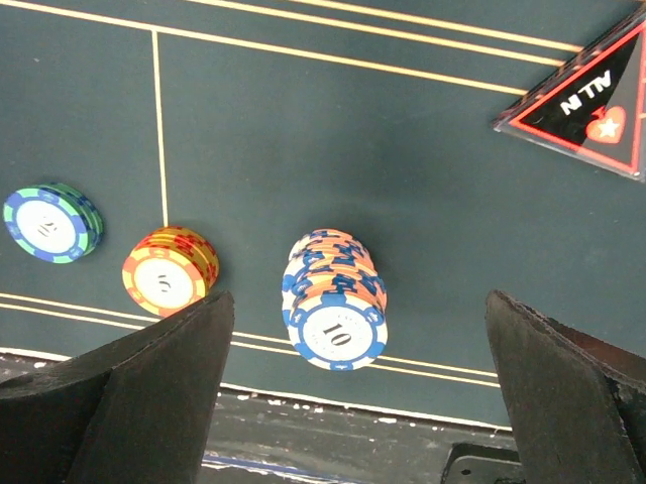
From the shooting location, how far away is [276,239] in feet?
0.720

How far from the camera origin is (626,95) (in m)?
0.160

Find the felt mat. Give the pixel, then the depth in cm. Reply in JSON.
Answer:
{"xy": [411, 182], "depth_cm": 19.6}

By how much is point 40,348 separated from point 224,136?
0.604 feet

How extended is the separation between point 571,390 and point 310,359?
11.6cm

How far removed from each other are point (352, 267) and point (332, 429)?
14.1 cm

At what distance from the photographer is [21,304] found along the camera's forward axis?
0.857 ft

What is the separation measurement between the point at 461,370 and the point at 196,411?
0.170 meters

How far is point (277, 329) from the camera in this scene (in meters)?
0.246

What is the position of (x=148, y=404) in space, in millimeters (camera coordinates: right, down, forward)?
(-36, 34, 93)

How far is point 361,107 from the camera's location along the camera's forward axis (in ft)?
0.605

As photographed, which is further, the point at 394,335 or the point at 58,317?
the point at 58,317

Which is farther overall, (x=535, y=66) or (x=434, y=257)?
(x=434, y=257)

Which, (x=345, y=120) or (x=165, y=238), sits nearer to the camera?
(x=345, y=120)

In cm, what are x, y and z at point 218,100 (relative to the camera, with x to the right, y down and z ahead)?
(-4.4, -6.0, 19.2)

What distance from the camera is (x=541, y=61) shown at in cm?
16.6

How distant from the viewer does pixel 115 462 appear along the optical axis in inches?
3.19

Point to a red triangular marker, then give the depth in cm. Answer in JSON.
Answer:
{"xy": [593, 91], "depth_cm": 16.1}

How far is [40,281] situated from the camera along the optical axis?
251 millimetres
